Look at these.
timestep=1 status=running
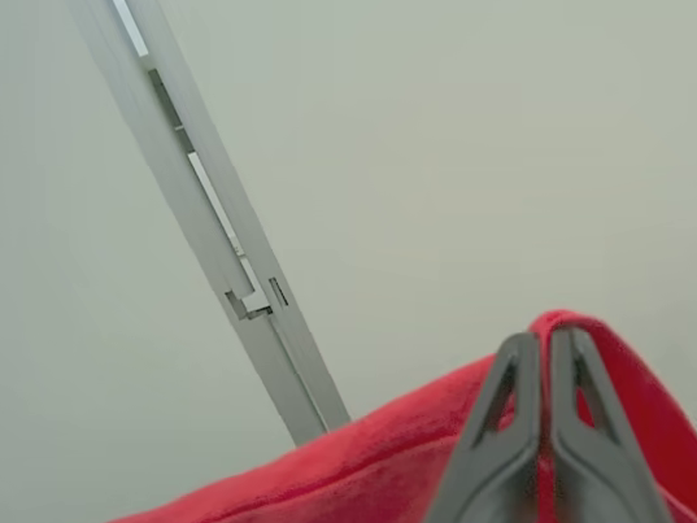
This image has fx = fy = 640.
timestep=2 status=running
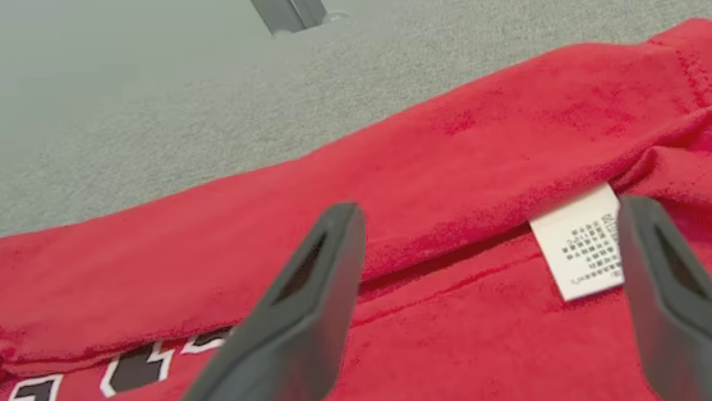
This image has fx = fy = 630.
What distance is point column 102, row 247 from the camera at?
0.267 m
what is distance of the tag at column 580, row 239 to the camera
0.171 m
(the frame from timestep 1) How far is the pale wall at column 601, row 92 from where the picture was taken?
0.654 m
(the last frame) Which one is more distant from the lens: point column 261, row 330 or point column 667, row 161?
point column 667, row 161
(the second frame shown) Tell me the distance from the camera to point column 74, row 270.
0.261 m
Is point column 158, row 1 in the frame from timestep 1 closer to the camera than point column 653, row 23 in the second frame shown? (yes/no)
no
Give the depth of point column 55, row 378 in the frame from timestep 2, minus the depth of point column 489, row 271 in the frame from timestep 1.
-0.487 m
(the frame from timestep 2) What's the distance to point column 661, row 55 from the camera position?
0.194 m
